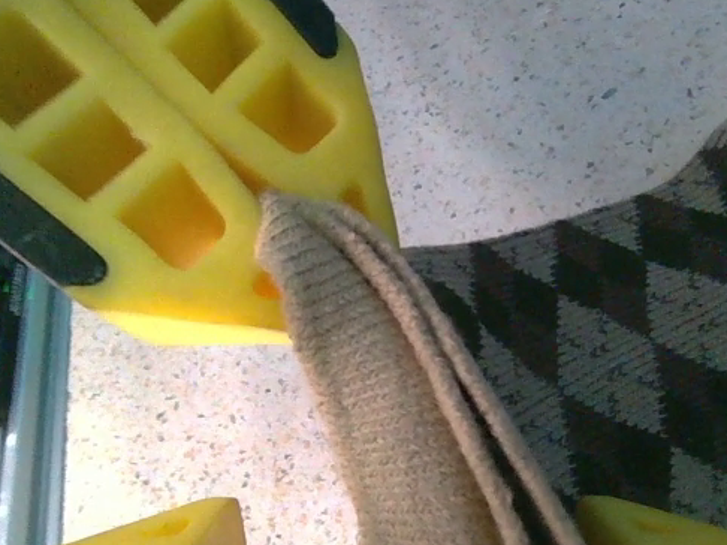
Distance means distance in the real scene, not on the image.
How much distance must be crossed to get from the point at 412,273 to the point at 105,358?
283 millimetres

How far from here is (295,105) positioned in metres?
0.085

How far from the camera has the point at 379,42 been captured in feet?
0.982

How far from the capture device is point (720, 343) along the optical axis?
12.8cm

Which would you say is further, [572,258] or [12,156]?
[572,258]

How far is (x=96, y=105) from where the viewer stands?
7.1cm

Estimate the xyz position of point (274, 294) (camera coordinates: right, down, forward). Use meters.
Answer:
(-0.012, 0.003, 0.078)

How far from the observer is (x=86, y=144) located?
0.237 ft

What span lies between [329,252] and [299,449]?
155 mm

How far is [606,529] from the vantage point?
0.075 meters

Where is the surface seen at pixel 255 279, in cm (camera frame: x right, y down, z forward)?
(-1.4, 0.1, 7.7)

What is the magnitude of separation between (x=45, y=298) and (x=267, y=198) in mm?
372

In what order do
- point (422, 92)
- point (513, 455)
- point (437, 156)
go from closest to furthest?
point (513, 455) → point (437, 156) → point (422, 92)

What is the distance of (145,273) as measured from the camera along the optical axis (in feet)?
0.236

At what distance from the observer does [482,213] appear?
0.213m

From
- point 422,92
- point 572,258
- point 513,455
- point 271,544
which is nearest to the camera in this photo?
point 513,455

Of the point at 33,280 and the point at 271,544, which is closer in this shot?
the point at 271,544

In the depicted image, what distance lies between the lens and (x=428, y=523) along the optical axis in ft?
0.201

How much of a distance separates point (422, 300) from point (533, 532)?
0.094 feet

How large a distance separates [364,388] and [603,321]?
91 mm

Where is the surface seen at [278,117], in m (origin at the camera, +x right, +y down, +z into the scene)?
(-0.012, -0.022, 0.085)

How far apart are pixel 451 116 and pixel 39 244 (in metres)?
0.201

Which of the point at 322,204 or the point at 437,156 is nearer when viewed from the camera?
the point at 322,204
